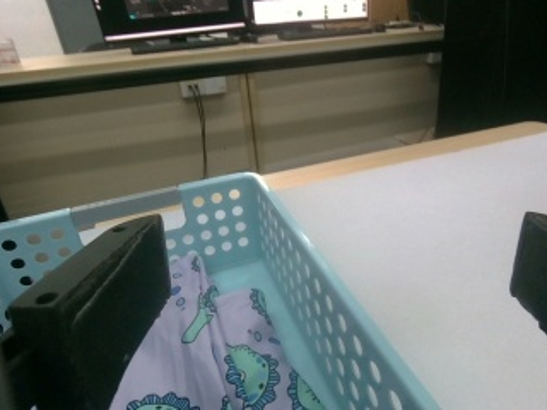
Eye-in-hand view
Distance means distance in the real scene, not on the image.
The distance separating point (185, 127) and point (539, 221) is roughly 1.45 meters.
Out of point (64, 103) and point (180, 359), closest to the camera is point (180, 359).
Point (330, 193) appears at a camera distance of 0.45 meters.
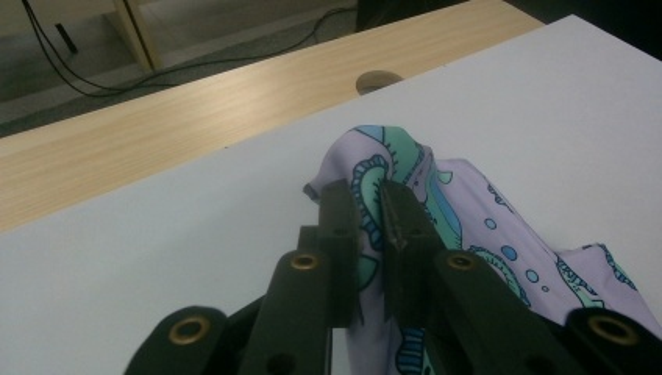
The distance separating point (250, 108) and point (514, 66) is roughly 0.23 meters.
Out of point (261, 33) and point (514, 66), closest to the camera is point (514, 66).
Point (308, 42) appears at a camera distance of 1.47 meters.
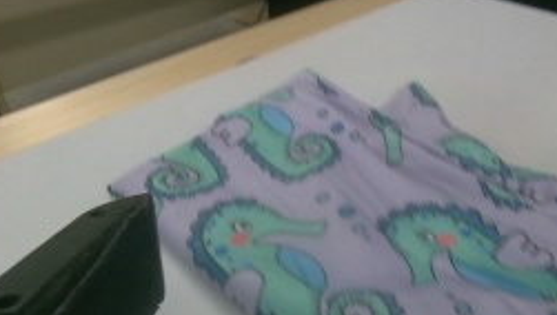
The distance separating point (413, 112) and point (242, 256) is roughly 0.13 meters.
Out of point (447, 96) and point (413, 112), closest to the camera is point (413, 112).
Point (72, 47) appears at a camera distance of 1.43 meters.
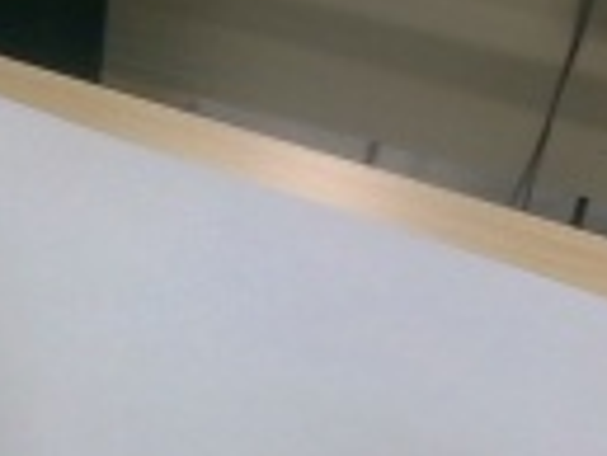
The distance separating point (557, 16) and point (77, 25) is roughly 0.67 meters.
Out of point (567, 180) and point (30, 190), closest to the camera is point (30, 190).
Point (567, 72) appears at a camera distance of 1.39 meters.
